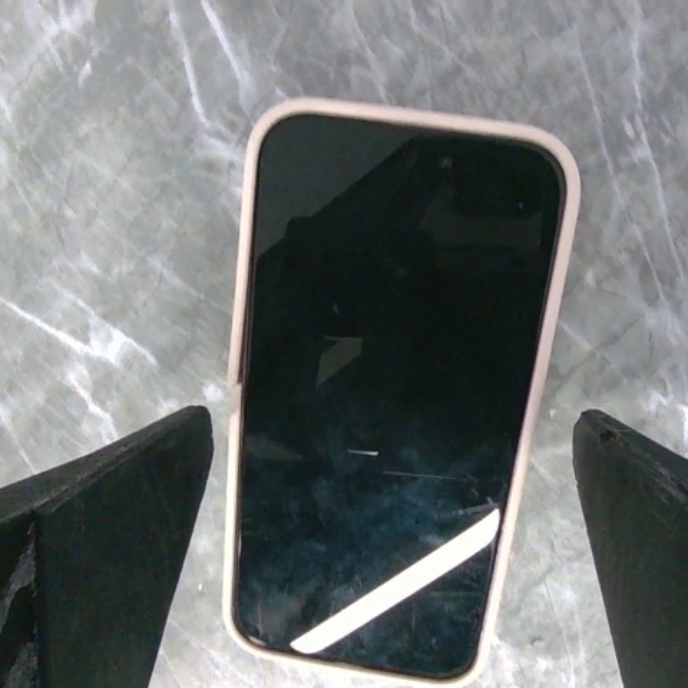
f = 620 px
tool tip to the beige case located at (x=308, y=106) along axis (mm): 45
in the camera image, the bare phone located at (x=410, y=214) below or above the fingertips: above
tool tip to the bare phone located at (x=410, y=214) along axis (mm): 30
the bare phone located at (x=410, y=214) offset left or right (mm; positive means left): -5
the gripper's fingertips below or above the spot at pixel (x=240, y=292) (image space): below
